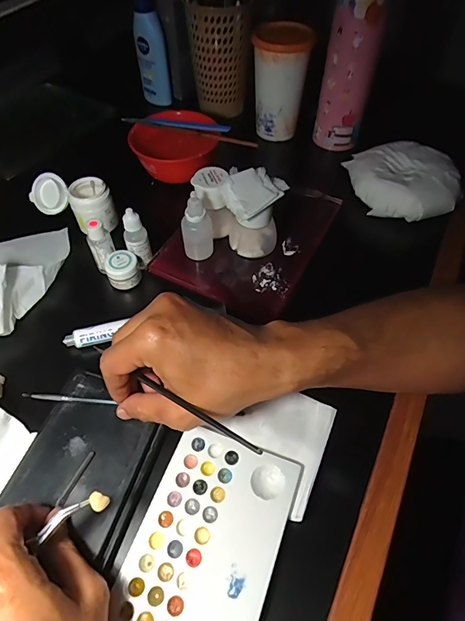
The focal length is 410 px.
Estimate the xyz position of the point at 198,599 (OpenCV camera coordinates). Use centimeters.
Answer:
(-2.1, 18.1, 25.5)

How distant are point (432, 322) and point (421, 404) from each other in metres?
0.073

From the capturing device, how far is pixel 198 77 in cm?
57.2

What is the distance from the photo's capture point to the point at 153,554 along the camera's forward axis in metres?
0.270

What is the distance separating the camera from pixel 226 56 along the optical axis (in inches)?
20.99

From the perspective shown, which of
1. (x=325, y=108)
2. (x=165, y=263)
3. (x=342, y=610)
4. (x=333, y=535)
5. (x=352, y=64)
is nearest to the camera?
(x=342, y=610)

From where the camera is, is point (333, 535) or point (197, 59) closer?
point (333, 535)

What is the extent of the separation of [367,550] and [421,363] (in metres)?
0.135

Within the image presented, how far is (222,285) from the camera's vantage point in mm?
413

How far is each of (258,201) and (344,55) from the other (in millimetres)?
230

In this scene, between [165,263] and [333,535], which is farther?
[165,263]

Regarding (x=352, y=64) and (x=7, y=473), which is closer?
(x=7, y=473)

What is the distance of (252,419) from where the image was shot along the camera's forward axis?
33.1cm

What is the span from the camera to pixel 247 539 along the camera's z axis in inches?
10.83

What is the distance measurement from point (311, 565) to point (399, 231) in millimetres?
363

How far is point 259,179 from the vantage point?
15.48 inches

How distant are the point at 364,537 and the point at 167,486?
143 mm

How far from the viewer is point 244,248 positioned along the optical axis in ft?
1.402

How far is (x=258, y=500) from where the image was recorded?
289 millimetres

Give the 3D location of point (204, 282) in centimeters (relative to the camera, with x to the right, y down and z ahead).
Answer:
(-2.8, -2.9, 41.2)

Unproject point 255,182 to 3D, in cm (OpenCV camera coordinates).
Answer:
(2.2, -12.2, 39.0)

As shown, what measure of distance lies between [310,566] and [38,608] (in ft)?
0.551

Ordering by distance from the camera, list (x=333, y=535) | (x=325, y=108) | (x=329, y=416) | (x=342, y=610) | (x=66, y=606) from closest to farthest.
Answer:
(x=66, y=606) → (x=342, y=610) → (x=333, y=535) → (x=329, y=416) → (x=325, y=108)
